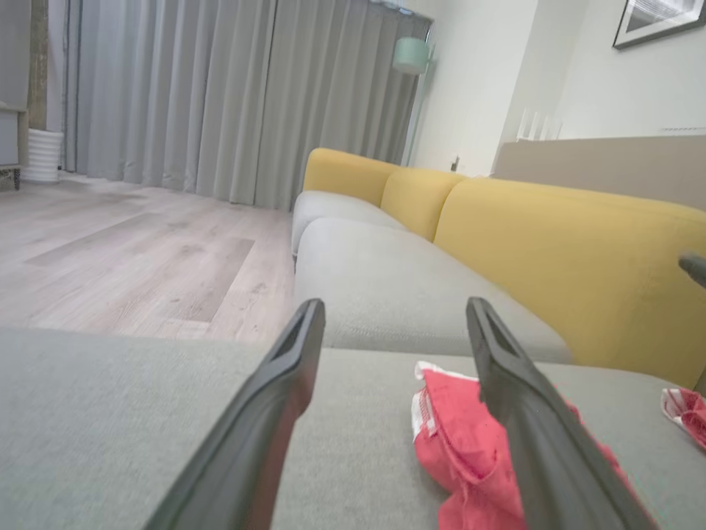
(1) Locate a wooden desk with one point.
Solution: I don't see the wooden desk anywhere in the frame.
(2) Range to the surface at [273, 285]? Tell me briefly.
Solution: 5.5 feet, roughly.
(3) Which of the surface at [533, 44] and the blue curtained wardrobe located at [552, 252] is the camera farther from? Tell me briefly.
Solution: I can't tell, because I don't see any blue curtained wardrobe.
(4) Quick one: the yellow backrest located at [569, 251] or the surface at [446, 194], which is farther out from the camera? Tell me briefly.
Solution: The surface at [446, 194] is more distant.
